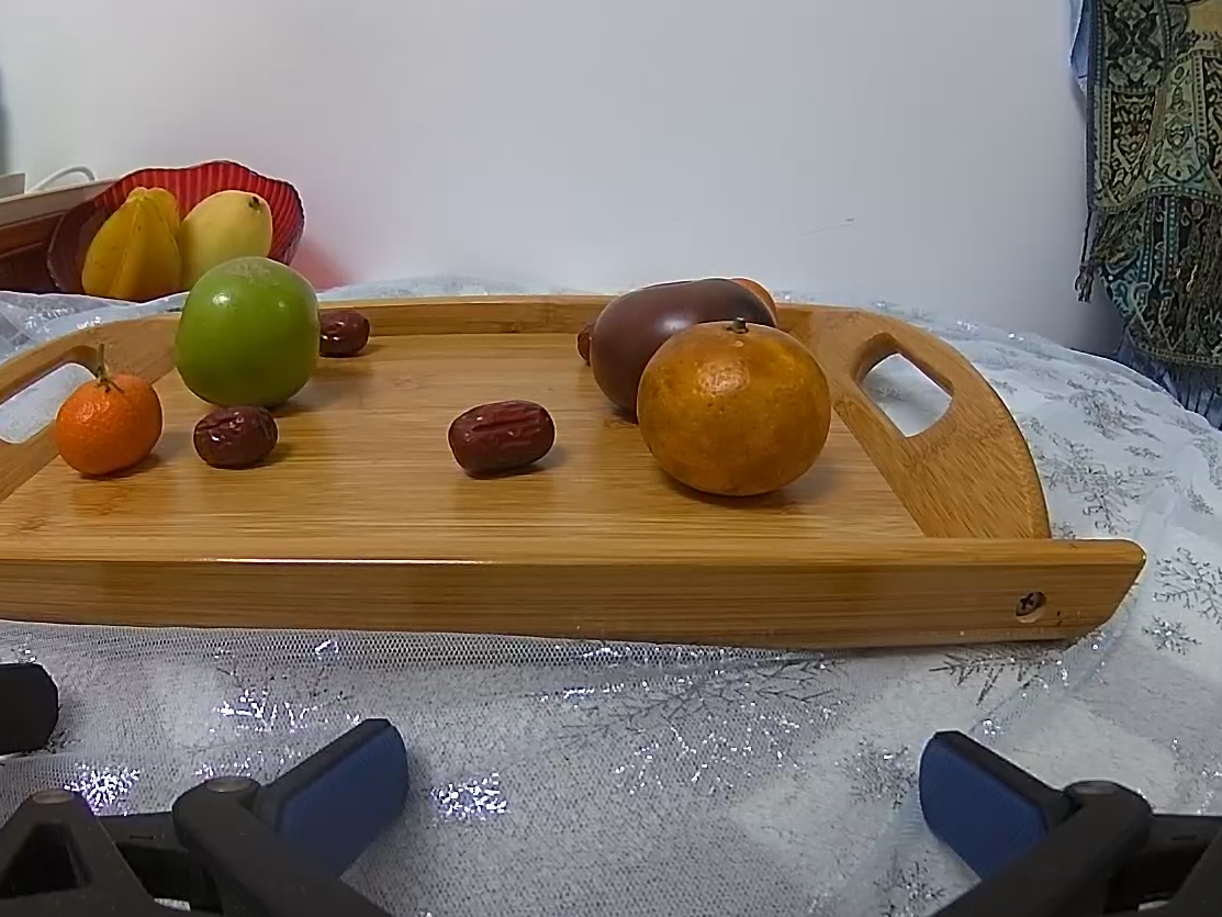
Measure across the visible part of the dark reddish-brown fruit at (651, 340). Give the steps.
Real span ≈ 5.9 cm
Endpoints: (595, 377), (739, 283)
Span in pixels = √((739 − 595)² + (377 − 283)²) = 172 px
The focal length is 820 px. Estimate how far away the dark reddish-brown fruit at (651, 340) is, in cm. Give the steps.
Depth = focal length × real span / span in pixels = 820 × 5.9 / 172 = 28.1 cm
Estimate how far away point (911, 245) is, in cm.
70.0
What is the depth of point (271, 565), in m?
0.160
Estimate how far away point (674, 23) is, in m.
0.609
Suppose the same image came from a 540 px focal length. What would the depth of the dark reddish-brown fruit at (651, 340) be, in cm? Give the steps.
Depth = focal length × real span / span in pixels = 540 × 5.9 / 172 = 18.5 cm
